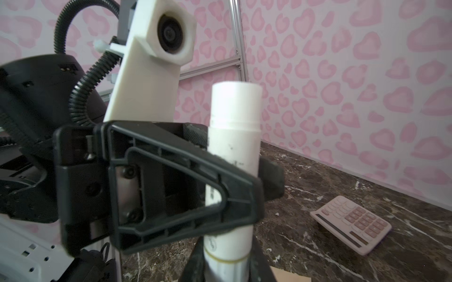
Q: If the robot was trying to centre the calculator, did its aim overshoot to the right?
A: no
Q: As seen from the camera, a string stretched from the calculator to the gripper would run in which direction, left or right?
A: left
